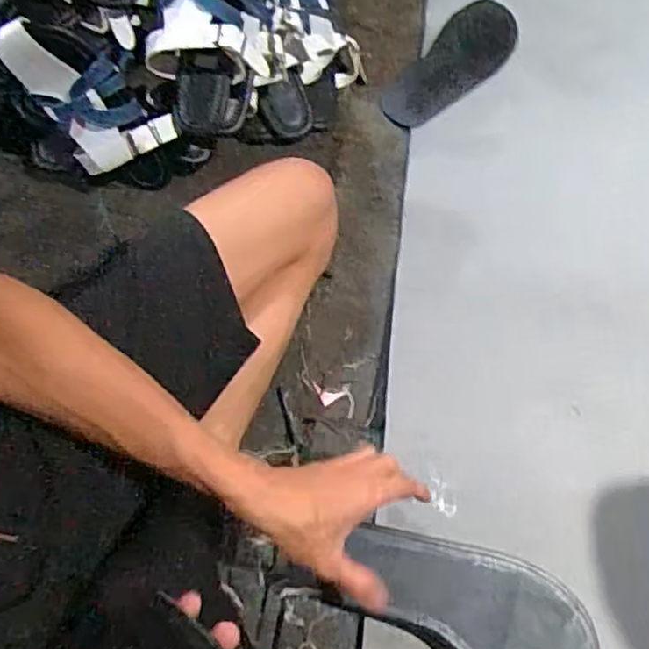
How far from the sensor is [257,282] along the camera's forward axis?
25.34 inches

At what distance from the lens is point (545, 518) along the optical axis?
68.9cm

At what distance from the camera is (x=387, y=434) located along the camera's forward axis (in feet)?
2.286

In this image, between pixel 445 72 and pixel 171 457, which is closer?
pixel 171 457

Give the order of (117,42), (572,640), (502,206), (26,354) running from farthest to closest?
(502,206) > (117,42) > (572,640) > (26,354)

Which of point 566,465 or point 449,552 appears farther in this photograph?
point 566,465

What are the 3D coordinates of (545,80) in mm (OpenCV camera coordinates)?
(317, -349, 904)

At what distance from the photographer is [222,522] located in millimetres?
646

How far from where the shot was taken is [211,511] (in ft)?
2.125

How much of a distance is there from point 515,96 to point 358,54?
242 millimetres

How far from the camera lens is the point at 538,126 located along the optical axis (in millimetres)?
896

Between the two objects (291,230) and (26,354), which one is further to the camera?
(291,230)

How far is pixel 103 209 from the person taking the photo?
0.780 metres

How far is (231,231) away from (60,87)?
8.59 inches

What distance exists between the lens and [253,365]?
2.127 ft

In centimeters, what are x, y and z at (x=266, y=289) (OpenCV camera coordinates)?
(-5.9, -3.5, 65.0)

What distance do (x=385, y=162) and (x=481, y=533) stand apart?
0.465 meters

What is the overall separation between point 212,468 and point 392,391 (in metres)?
0.289

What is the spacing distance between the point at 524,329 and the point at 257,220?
1.205 ft

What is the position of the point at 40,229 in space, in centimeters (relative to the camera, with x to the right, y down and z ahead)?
(-34.5, -11.6, 78.0)

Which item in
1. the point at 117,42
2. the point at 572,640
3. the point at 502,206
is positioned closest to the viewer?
the point at 572,640

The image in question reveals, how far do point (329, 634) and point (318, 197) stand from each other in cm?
44.0

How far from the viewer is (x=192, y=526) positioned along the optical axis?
642mm
